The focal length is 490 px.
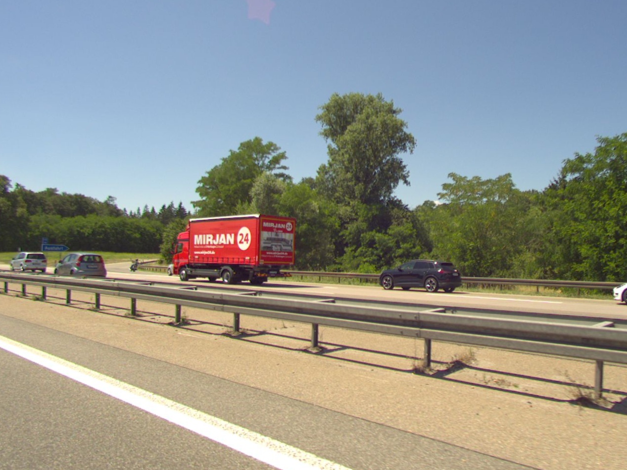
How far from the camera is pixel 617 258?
23.8 meters

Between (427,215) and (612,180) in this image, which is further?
(427,215)

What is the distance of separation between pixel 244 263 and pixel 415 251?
51.2 metres

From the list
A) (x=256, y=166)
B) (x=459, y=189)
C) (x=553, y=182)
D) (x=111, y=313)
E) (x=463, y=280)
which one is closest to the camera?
(x=111, y=313)

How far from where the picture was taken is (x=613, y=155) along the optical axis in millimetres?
25282

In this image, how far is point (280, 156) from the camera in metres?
70.5

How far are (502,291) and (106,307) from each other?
19.2 meters

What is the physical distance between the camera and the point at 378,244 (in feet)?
257

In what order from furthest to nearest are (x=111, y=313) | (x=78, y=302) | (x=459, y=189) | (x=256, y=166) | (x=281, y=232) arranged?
(x=256, y=166)
(x=459, y=189)
(x=281, y=232)
(x=78, y=302)
(x=111, y=313)

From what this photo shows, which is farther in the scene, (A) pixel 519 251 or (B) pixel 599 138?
(A) pixel 519 251

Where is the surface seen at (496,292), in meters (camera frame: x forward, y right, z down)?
(25.43, 9.72, 3.00)

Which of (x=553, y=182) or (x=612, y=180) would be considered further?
(x=553, y=182)

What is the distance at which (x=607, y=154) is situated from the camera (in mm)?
24913

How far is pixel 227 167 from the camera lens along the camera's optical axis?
66327mm

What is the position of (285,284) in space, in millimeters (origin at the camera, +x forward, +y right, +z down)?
(26394, -1418, 2568)

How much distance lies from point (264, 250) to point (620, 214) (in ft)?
60.0

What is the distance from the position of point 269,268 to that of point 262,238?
1.67m

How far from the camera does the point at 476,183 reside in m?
32.1

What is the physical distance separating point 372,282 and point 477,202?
920 cm

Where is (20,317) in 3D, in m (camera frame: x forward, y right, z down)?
(11.93, -6.60, 1.82)

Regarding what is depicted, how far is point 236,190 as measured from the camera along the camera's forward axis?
65112mm

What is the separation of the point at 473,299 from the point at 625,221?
10008 mm

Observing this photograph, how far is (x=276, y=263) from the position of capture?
25.0 m
